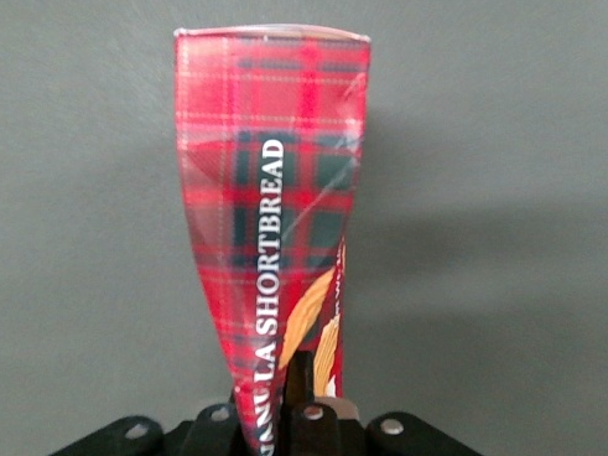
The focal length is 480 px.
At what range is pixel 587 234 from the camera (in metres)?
0.24

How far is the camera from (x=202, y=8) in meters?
0.22

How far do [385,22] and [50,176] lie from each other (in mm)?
178

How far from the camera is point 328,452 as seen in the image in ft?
0.31

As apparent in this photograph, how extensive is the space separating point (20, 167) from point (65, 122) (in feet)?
0.10

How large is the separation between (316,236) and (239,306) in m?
0.02

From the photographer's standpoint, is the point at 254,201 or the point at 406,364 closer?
the point at 254,201

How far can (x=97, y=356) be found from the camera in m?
0.25

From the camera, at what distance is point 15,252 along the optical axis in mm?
240

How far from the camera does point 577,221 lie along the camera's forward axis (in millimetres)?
237

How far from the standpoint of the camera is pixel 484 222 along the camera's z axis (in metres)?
0.24

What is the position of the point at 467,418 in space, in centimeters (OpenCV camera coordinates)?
(8.6, 10.0, 25.3)

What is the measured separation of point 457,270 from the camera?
24.1 cm

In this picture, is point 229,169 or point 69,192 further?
point 69,192

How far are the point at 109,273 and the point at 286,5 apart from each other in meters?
0.15

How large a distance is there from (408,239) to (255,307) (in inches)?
6.19

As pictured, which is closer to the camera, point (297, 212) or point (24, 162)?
point (297, 212)

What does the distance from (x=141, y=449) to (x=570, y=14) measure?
24.8 centimetres

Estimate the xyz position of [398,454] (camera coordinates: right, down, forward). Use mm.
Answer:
(20, 47, 100)

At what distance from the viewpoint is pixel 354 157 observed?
0.299ft

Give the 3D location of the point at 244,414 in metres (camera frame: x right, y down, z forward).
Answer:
(-0.013, 0.040, 0.103)
